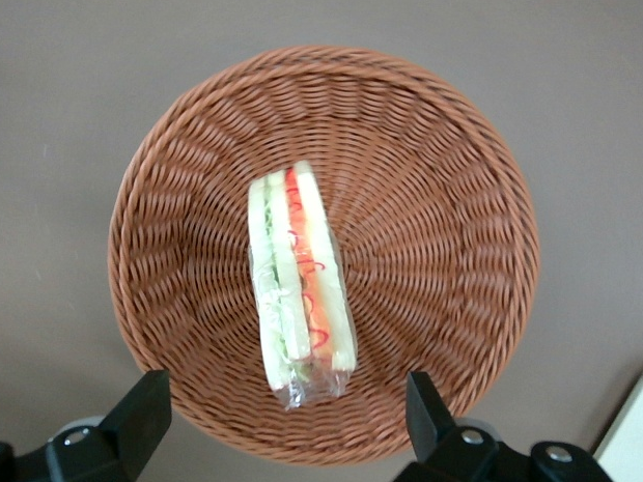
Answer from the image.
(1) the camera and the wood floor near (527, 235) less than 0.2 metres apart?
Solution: I can't find the wood floor in this picture.
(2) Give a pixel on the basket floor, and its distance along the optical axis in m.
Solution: (421, 255), 0.315 metres
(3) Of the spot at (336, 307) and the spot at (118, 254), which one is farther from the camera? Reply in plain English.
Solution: The spot at (118, 254) sits farther back.
